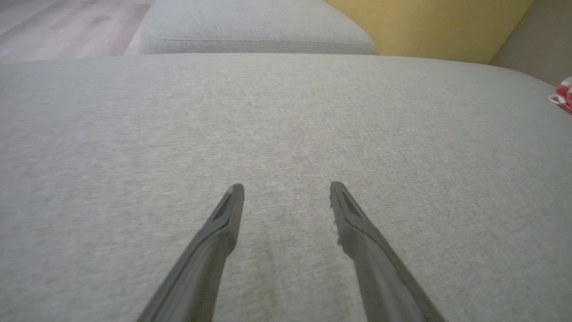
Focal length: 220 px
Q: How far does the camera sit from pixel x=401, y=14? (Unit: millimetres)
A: 512 millimetres.
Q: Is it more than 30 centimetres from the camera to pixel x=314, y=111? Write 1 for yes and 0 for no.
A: 0
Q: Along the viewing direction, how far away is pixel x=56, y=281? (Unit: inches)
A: 3.5 inches.
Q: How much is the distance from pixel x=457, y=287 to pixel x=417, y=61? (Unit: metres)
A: 0.345 metres.
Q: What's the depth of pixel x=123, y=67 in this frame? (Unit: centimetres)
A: 22.4 centimetres.
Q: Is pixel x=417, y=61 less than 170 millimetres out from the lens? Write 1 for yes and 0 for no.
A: 0
